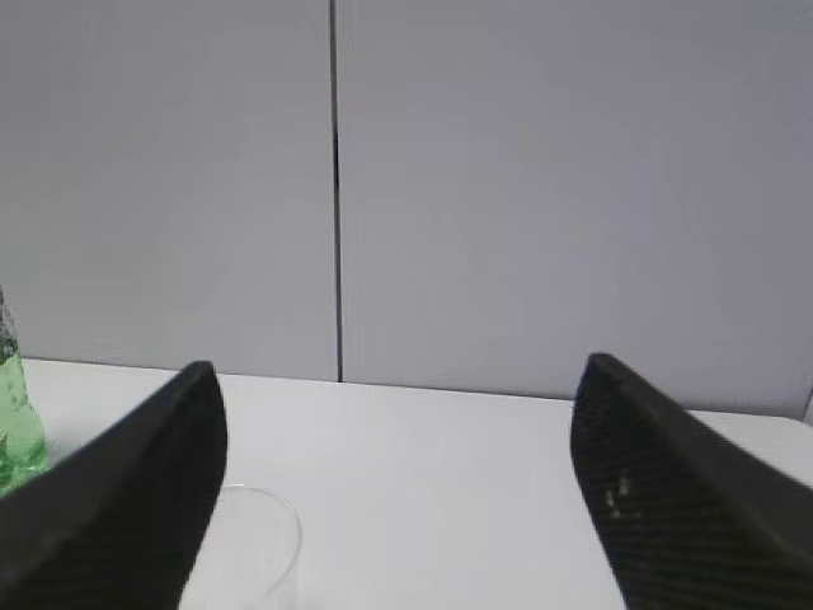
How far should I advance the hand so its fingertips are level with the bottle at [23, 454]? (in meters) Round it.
0.26
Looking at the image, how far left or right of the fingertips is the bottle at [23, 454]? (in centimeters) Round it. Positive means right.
-26
